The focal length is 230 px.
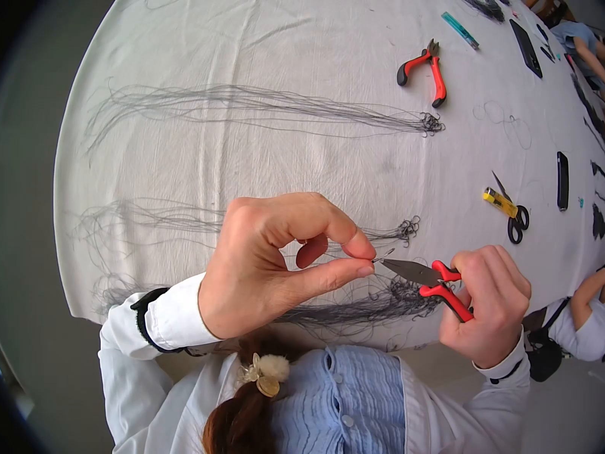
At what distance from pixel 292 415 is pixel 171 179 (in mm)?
257

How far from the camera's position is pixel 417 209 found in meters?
0.25

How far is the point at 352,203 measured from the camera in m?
0.24

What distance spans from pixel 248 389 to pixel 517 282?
0.714 feet

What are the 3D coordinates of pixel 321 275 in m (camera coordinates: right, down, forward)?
(0.010, 0.027, 0.127)

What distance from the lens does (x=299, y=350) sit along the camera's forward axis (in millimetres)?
265

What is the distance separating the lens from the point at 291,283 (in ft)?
0.41

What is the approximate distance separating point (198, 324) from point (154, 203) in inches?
6.85

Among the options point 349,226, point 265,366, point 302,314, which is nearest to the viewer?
point 349,226

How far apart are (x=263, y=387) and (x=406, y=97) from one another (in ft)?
1.10

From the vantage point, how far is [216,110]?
221 millimetres

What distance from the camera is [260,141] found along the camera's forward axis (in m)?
0.23

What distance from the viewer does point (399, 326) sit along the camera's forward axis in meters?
0.27

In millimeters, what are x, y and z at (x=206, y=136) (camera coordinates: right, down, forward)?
(-107, -98, 225)

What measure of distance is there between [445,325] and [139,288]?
0.33 m

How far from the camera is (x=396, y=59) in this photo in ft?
0.73

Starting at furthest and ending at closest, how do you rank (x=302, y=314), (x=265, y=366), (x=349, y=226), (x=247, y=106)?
(x=302, y=314)
(x=247, y=106)
(x=265, y=366)
(x=349, y=226)

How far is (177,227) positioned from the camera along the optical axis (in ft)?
0.78

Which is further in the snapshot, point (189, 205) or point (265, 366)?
point (189, 205)

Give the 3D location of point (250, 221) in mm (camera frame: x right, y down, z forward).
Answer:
(-25, -3, 109)

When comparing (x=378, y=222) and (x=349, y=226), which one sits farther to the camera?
(x=378, y=222)

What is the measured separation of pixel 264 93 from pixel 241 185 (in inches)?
4.12

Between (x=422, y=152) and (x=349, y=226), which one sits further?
(x=422, y=152)
